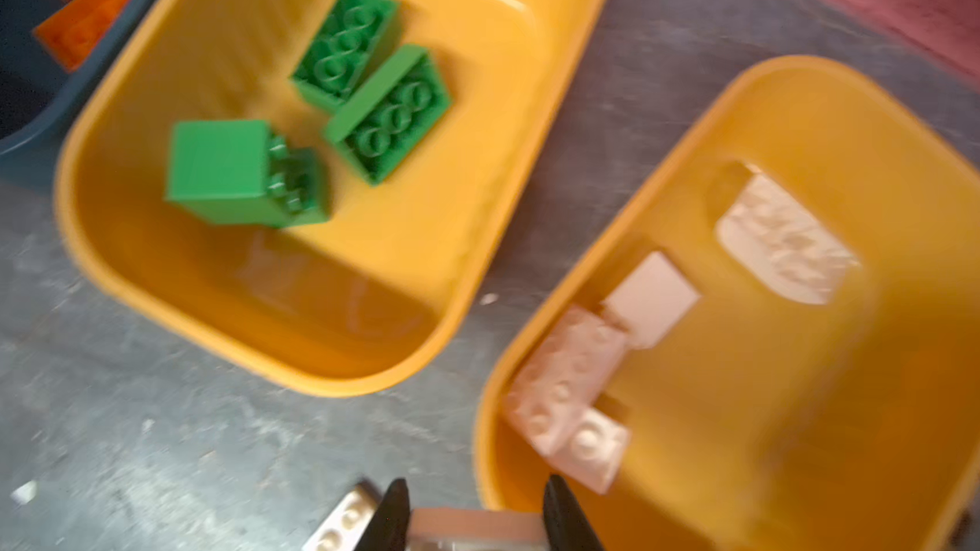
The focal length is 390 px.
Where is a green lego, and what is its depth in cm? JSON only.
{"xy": [400, 102], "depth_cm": 20.1}
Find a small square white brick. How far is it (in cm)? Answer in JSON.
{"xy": [654, 295], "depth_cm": 20.1}
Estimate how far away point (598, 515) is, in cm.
19.8
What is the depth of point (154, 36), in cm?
15.6
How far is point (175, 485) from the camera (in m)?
0.191
